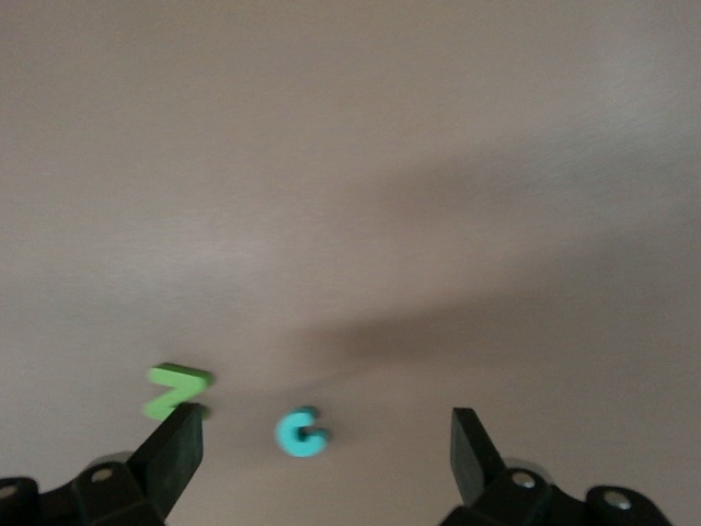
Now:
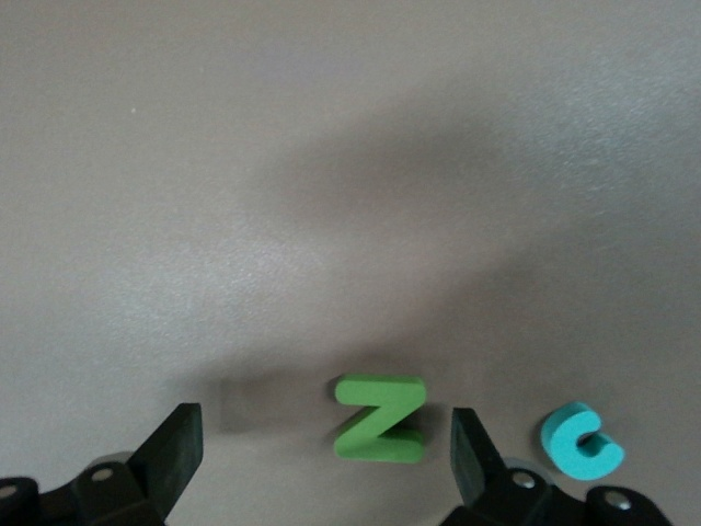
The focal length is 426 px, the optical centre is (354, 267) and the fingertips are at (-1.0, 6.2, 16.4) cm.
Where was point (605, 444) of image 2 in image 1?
[311, 435]
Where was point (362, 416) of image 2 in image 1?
[164, 393]
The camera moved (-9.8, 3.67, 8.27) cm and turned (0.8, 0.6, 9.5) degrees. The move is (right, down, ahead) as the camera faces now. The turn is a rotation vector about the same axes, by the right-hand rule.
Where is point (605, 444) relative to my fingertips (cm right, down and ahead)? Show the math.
Match in image 1: (311, 435)
Lens distortion: small
Corrected for the turn = (311, 435) rotated by (-0.8, -0.6, -9.5) degrees = (335, 447)
Disparity in x = 335 - 605 = -270 px
Pixels from centre = 335 - 354 = -19 px
Depth = (focal length · move right - pixels from centre · move ahead) / disparity = (426 · (-9.8) - (-19) · 8.27) / (-270) = (-4174.8 - (-157.13)) / (-270) = -4017.67 / (-270) = 14.9 cm
Right of the camera ≈ 8.9 cm
Down from the camera ≈ 6.3 cm
From the fingertips = (right, down, depth) - fingertips = (8.9, 6.3, 14.9) - (-1.0, 6.2, 16.4) = (9.9, 0.1, -1.5) cm
Between the fingers? no
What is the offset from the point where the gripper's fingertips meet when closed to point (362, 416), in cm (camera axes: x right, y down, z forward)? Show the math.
Match in image 1: (164, 393)
Lens distortion: small
Corrected for the turn = (164, 393) rotated by (-0.8, -0.6, -9.5) degrees = (182, 430)
Disparity in x = 182 - 362 = -180 px
Pixels from centre = 182 - 354 = -172 px
Depth = (focal length · move right - pixels from centre · move ahead) / disparity = (426 · (-9.8) - (-172) · 8.27) / (-180) = (-4174.8 - (-1422.44)) / (-180) = -2752.36 / (-180) = 15.3 cm
Right of the camera = (x - centre x) · depth / focal length = (362 - 354) · 15.3 / 426 = 0.3 cm
Down from the camera = (y - centre y) · depth / focal length = (416 - 267) · 15.3 / 426 = 5.4 cm
From the fingertips = (right, down, depth) - fingertips = (0.3, 5.4, 15.3) - (-1.0, 6.2, 16.4) = (1.3, -0.8, -1.1) cm
Between the fingers? yes
